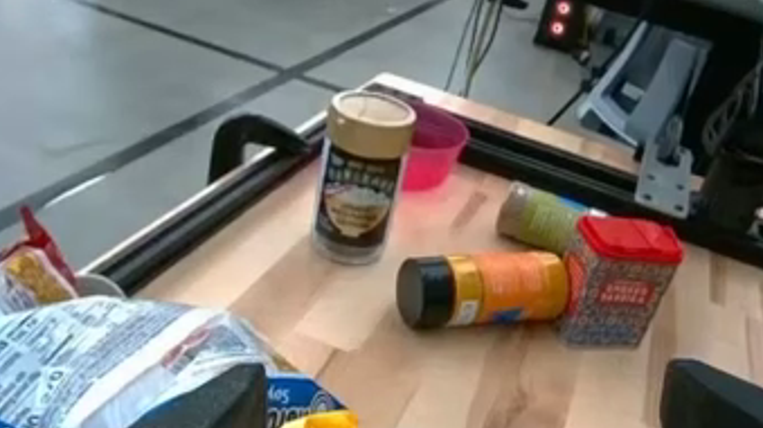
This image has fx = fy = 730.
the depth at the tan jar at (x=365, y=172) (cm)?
48.9 centimeters
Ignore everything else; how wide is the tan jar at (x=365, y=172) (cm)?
5.4 centimeters
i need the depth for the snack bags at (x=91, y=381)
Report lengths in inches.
9.5 inches
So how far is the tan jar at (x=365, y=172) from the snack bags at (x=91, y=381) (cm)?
27.9 centimeters
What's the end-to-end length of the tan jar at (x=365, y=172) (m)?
0.120 meters
